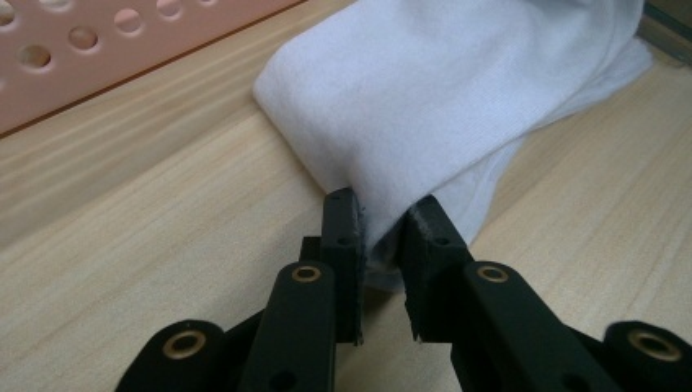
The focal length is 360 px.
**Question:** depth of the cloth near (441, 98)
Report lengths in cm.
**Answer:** 10.4 cm

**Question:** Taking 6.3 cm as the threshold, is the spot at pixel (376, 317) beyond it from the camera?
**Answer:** Yes

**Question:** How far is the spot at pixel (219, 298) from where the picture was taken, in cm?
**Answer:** 10.5 cm

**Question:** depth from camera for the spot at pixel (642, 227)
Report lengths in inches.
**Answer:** 5.0 in

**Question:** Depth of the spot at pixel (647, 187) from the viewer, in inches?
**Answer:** 5.3 in

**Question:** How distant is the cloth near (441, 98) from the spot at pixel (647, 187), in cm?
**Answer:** 9.5 cm

